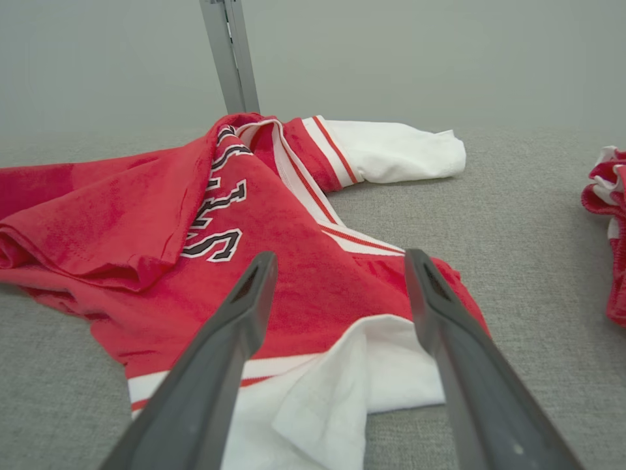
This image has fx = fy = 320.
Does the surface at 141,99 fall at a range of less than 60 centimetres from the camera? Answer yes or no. no
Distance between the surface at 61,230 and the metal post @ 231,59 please Around 54.6 centimetres.
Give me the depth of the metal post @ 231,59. It's roughly 62.8 centimetres from the lens.
